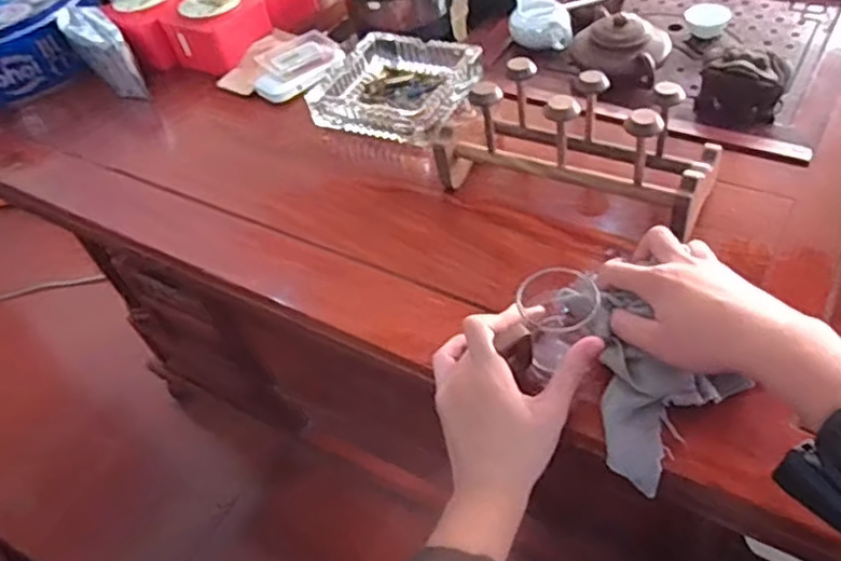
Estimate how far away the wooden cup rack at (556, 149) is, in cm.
60.9
